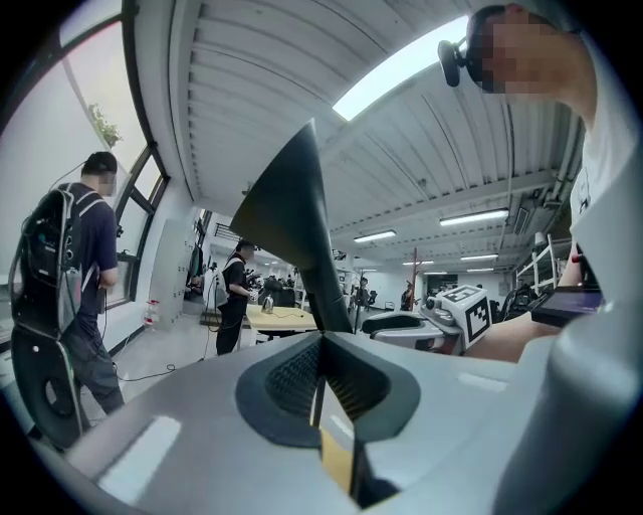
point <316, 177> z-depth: 0.13 m.
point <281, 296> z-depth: 2.64 m.
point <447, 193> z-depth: 2.02 m.
